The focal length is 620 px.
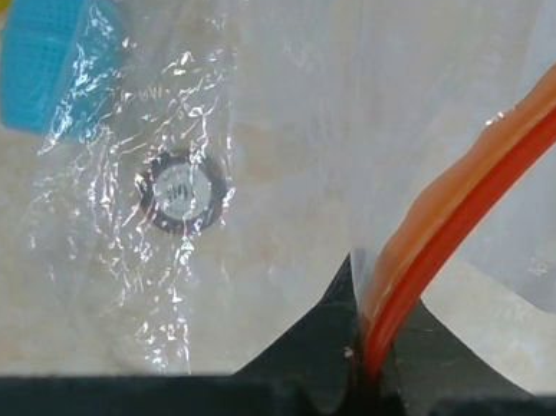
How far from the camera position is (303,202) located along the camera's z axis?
0.983 ft

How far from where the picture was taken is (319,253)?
0.300 meters

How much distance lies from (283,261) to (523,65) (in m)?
0.152

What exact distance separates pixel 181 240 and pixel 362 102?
108 mm

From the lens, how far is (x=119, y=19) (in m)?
0.280

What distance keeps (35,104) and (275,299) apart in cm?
13.3

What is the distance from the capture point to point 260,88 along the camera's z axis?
298 millimetres

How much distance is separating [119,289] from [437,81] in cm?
18.1

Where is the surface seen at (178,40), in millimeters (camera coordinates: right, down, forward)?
(-45, -79, 299)

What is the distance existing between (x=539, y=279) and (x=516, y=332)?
29 millimetres

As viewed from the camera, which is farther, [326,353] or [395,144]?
[395,144]

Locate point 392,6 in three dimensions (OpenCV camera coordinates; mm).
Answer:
(56, -98, 293)

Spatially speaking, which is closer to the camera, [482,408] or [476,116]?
[482,408]

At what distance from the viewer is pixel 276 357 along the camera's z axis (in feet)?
0.291

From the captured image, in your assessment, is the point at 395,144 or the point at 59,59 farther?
the point at 395,144

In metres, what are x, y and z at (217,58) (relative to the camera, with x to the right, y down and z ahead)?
(-0.027, -0.071, 0.298)

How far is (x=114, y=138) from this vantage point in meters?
0.302

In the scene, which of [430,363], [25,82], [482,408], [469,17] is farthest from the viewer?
[469,17]

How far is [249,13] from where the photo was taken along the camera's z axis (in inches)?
11.68

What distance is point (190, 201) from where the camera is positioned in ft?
0.989

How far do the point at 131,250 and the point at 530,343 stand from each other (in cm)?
19.9

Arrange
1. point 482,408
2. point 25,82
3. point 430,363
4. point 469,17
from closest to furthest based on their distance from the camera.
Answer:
point 482,408 < point 430,363 < point 25,82 < point 469,17

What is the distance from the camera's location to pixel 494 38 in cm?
29.1
